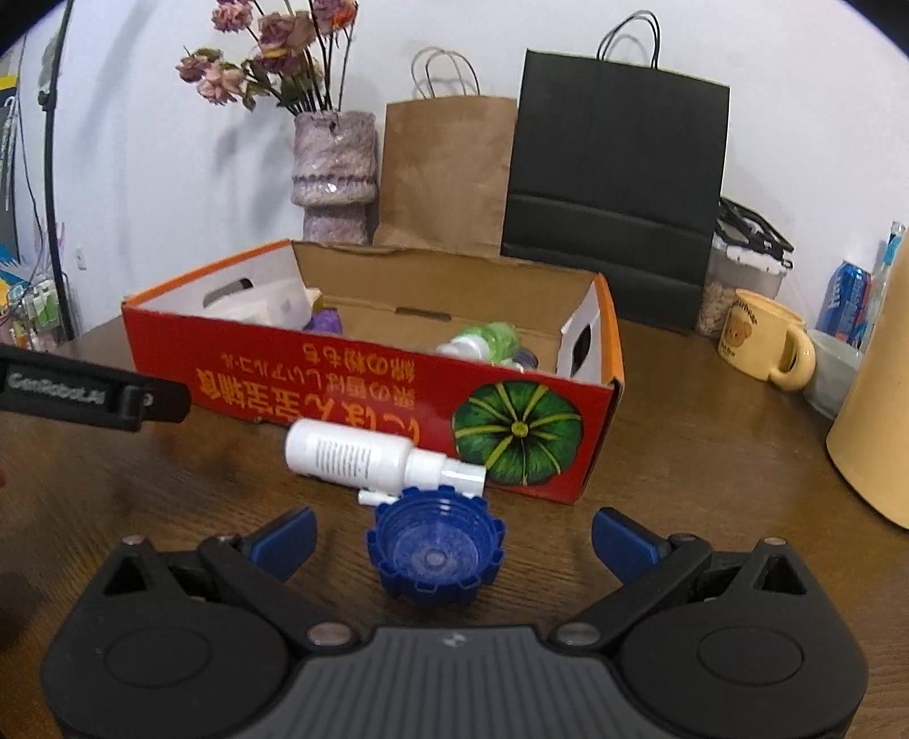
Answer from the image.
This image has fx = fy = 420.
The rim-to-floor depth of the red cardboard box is 69 millimetres.
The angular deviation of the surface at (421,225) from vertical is 5°.
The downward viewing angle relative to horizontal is 26°.
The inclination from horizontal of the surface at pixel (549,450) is 88°.
